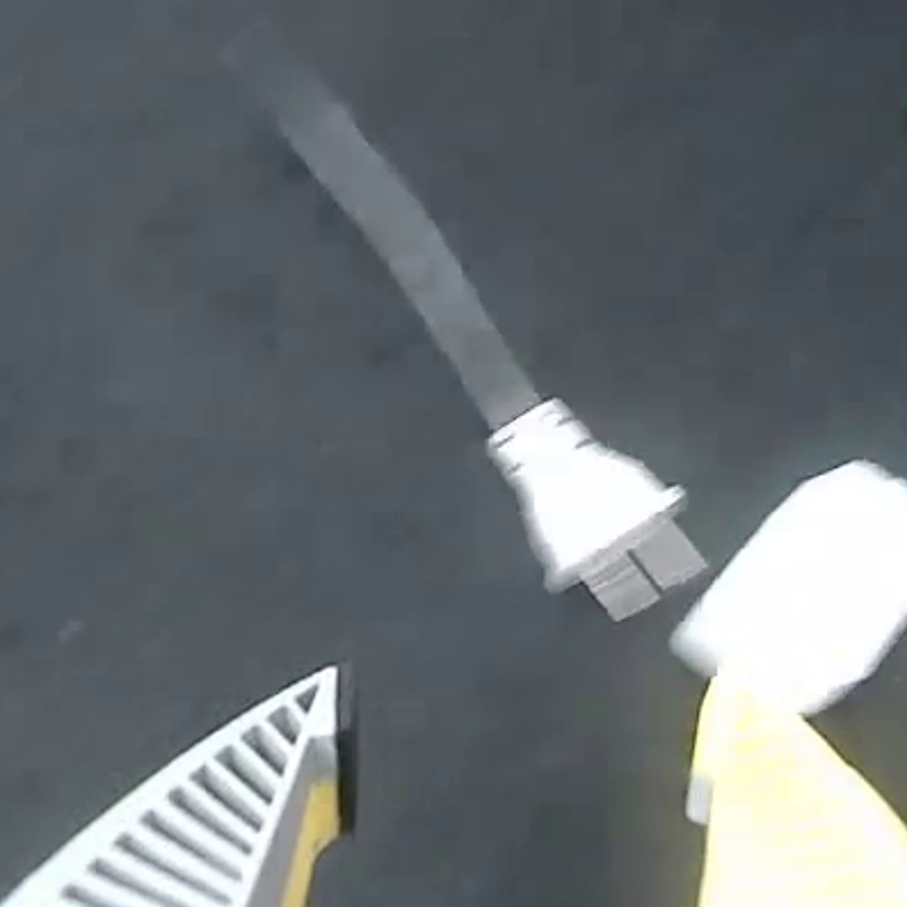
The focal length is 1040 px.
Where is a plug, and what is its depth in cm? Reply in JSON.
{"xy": [599, 512], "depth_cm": 22.2}
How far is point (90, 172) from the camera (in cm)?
26.7
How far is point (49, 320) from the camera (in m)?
0.246
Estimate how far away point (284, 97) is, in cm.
28.3
